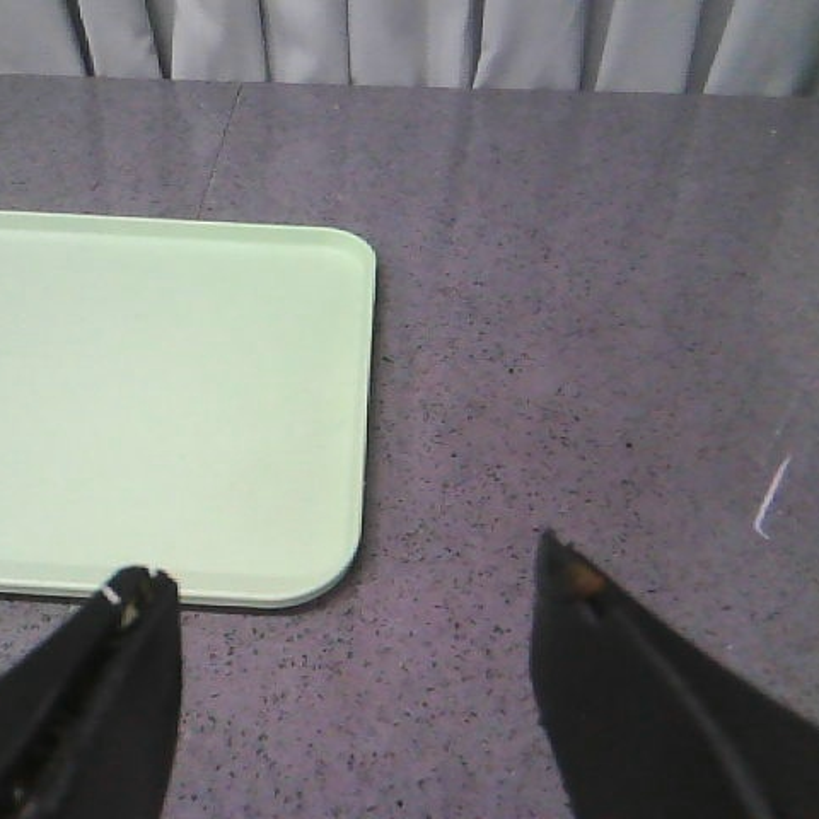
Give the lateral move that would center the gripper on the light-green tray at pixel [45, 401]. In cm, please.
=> Left: 14.4 centimeters
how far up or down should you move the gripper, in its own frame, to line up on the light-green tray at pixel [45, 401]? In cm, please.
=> Down: 7.7 centimeters
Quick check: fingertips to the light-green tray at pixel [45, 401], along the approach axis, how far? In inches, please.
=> About 11.0 inches
